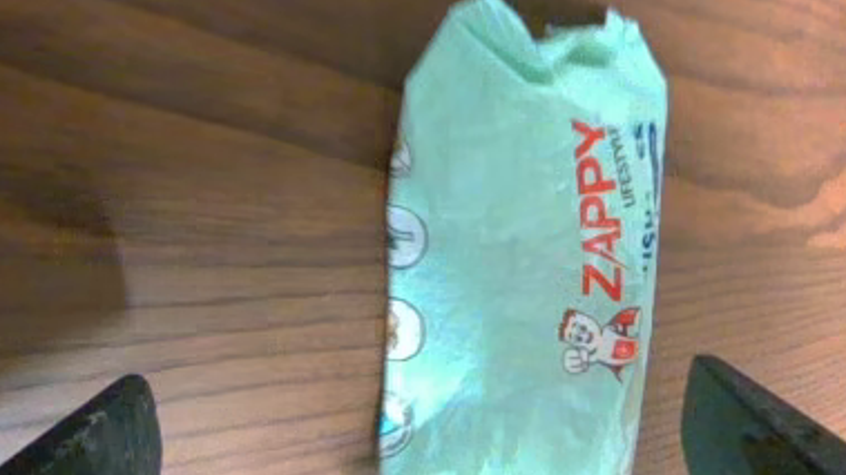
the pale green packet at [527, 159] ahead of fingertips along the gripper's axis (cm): 6.1
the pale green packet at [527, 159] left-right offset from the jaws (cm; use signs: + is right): 2.4
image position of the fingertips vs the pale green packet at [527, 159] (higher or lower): lower
